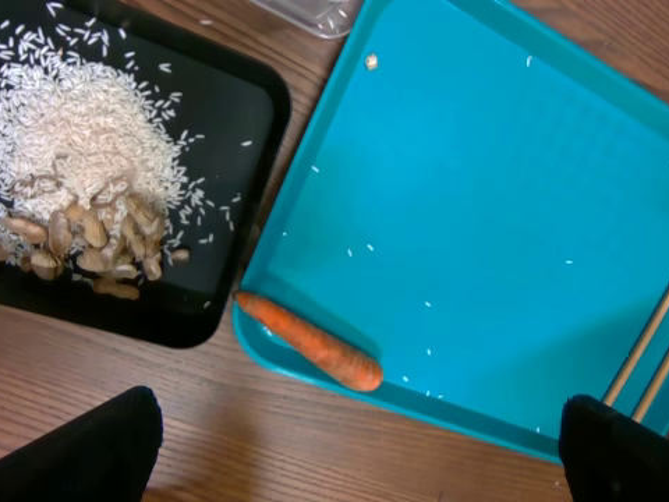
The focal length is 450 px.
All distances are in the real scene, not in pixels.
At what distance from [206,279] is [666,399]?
0.421 m

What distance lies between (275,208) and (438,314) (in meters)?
0.153

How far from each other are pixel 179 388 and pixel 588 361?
1.124ft

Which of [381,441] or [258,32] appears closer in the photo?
[258,32]

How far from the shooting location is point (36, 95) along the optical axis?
0.936 ft

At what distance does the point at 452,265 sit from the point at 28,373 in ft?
1.030

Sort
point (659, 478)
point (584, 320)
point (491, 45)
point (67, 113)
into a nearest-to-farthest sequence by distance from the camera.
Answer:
point (659, 478) → point (67, 113) → point (491, 45) → point (584, 320)

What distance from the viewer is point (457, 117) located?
319 millimetres

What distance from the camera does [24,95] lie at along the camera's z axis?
0.933 feet

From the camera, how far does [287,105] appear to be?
0.292 m

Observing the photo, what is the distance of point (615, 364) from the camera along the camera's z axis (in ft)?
1.274

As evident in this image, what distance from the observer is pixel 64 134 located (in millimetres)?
291

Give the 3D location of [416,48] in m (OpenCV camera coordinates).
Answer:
(0.056, -0.138, 0.305)

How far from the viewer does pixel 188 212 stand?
0.312 metres

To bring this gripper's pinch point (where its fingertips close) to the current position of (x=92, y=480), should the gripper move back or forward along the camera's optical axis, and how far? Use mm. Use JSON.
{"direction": "back", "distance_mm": 19}

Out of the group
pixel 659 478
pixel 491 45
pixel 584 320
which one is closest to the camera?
pixel 659 478

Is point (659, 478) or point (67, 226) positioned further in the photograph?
point (67, 226)

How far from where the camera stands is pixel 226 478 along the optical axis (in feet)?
1.208

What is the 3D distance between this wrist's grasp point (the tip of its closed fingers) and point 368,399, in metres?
0.270

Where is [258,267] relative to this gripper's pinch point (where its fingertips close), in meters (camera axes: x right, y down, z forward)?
(-0.057, -0.023, 0.223)

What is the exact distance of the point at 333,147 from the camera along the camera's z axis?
31.3cm

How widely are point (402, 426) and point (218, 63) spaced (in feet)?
1.016

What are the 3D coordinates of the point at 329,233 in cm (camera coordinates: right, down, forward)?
(-0.3, -1.3, 32.8)

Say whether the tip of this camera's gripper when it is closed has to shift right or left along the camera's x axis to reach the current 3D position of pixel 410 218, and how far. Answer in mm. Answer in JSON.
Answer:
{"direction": "right", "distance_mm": 51}

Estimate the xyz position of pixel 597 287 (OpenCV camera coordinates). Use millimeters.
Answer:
(222, 31, 367)

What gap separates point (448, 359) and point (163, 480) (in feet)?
0.802
